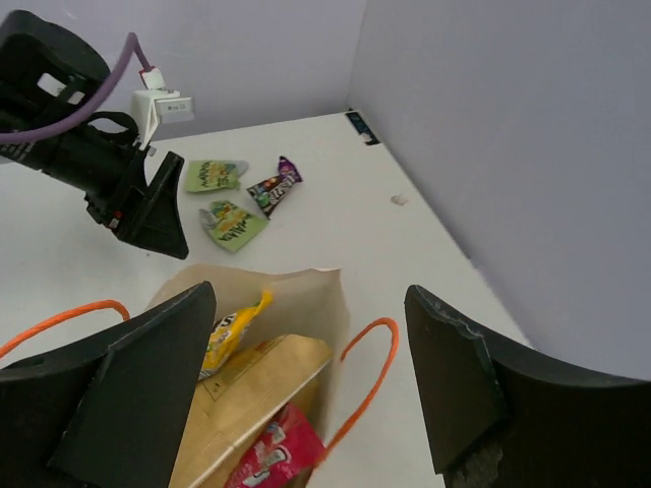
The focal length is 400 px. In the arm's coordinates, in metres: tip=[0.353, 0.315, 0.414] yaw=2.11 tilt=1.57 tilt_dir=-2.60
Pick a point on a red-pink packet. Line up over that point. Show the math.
Red-pink packet: at (273, 452)
Going straight down, the gripper lands at: (277, 416)
Gap right in the image ~ -0.001 m
Gap up in the image ~ -0.025 m
Image right, in the arm's axes = (cos(yaw), sin(yaw)) = (cos(2.11), sin(2.11)) = (-0.513, 0.858)
Image up, in the arm's axes = (-sin(yaw), cos(yaw)) = (-0.858, -0.513)
Move = gap right * image right + gap up * image up = -0.001 * (-0.513, 0.858) + (-0.025) * (-0.858, -0.513) = (0.022, 0.012) m
Goal = tip + move = (0.353, 0.315) + (0.022, 0.012) = (0.375, 0.327) m
Length of the move = sqrt(0.022**2 + 0.012**2) = 0.025 m
Lined up before moving (within 0.02 m)? 0.025 >= 0.02, so no
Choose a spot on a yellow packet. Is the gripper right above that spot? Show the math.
Yellow packet: at (232, 330)
Going straight down, the gripper lands at: (277, 416)
Gap right in the image ~ -0.039 m
Gap up in the image ~ 0.061 m
Image right, in the arm's axes = (cos(yaw), sin(yaw)) = (cos(2.11), sin(2.11)) = (-0.513, 0.858)
Image up, in the arm's axes = (-sin(yaw), cos(yaw)) = (-0.858, -0.513)
Move = gap right * image right + gap up * image up = -0.039 * (-0.513, 0.858) + 0.061 * (-0.858, -0.513) = (-0.032, -0.065) m
Goal = tip + move = (0.353, 0.315) + (-0.032, -0.065) = (0.321, 0.250) m
Length of the move = sqrt((-0.032)**2 + (-0.065)**2) = 0.072 m
Lined up (within 0.02 m)? 0.072 >= 0.02, so no
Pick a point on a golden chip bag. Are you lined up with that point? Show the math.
Golden chip bag: at (254, 391)
Going straight down, the gripper lands at: (277, 416)
Gap right in the image ~ -0.017 m
Gap up in the image ~ 0.020 m
Image right, in the arm's axes = (cos(yaw), sin(yaw)) = (cos(2.11), sin(2.11)) = (-0.513, 0.858)
Image up, in the arm's axes = (-sin(yaw), cos(yaw)) = (-0.858, -0.513)
Move = gap right * image right + gap up * image up = -0.017 * (-0.513, 0.858) + 0.020 * (-0.858, -0.513) = (-0.008, -0.025) m
Goal = tip + move = (0.353, 0.315) + (-0.008, -0.025) = (0.345, 0.290) m
Length of the move = sqrt((-0.008)**2 + (-0.025)**2) = 0.026 m
Lined up (within 0.02 m)? 0.026 >= 0.02, so no
